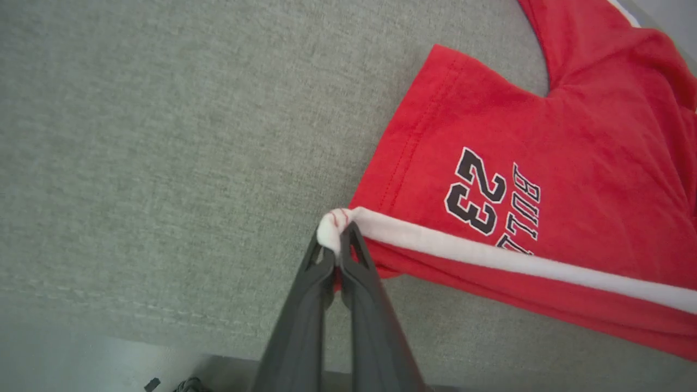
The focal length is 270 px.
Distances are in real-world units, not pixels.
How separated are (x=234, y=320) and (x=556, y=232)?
18.2cm

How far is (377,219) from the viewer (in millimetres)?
113

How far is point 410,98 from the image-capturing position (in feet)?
0.454

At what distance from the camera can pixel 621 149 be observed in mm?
182

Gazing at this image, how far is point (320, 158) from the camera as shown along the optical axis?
130 mm

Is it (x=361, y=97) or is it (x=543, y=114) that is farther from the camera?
(x=543, y=114)

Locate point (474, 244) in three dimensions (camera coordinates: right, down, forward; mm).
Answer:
(60, 26, 126)

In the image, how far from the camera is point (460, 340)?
0.150m

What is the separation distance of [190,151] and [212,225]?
0.110 ft

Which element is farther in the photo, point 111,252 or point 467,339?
point 467,339

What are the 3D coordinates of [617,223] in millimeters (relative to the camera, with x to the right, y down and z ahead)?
(184, 23, 174)

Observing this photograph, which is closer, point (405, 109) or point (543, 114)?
point (405, 109)

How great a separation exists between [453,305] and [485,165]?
7.9 cm

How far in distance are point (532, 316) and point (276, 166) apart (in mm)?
178

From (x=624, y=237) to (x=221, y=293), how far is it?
0.252m

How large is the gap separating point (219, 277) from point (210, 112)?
74 millimetres

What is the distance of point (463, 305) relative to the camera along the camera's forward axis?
5.92 inches

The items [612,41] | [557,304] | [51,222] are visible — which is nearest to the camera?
[51,222]

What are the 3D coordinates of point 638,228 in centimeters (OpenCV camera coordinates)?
(21.1, 2.7, 18.3)

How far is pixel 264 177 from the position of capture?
124 mm

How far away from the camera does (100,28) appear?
0.113 metres

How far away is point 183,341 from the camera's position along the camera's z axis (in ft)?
0.374

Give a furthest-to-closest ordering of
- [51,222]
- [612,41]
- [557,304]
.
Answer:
[612,41], [557,304], [51,222]
